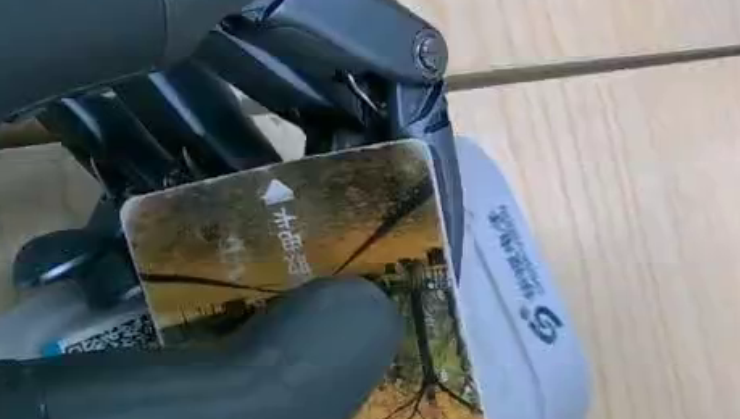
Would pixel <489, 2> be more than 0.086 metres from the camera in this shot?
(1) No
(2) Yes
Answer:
2
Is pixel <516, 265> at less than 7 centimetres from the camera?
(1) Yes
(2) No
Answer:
2
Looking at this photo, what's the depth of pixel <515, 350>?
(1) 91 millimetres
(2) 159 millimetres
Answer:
2
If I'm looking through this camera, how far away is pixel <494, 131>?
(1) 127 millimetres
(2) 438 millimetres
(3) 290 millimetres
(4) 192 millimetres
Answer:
4
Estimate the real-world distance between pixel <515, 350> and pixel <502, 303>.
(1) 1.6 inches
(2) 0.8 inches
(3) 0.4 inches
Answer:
3
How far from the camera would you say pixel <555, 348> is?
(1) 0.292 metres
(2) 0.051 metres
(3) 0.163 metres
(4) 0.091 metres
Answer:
3
